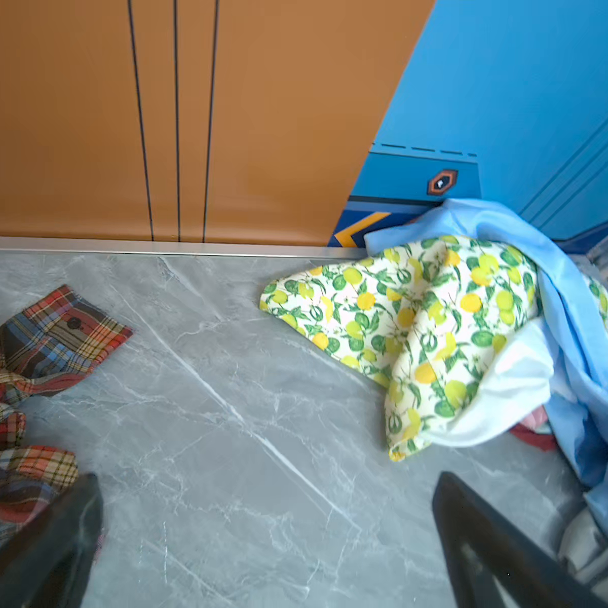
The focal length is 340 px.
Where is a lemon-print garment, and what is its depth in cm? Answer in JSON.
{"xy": [430, 288], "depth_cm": 39.4}
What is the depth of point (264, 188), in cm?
46.4
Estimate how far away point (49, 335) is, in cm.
36.4
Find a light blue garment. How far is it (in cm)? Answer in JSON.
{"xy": [606, 442], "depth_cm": 38.3}
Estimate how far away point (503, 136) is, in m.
0.456
